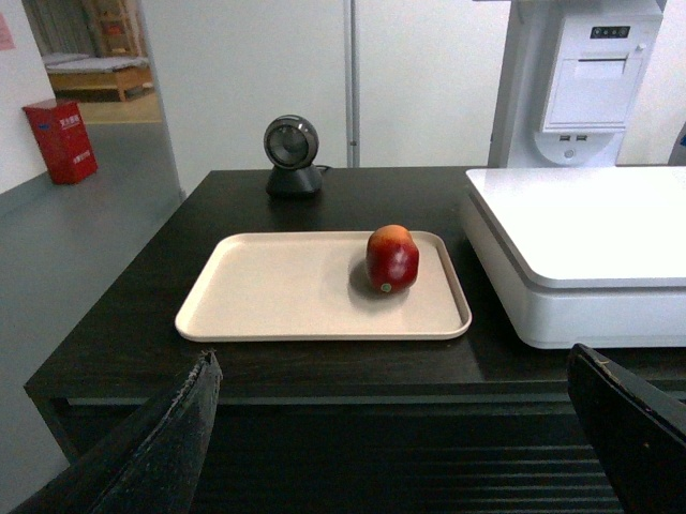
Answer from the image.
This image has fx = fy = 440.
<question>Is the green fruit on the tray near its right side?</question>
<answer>Yes, but the fruit is red, not green.</answer>
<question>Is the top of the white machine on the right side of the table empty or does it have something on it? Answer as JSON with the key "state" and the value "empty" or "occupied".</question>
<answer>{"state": "empty"}</answer>
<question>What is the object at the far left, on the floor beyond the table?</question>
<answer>A red box</answer>
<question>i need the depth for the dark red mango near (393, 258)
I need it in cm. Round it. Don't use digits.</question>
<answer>forty-seven centimetres</answer>
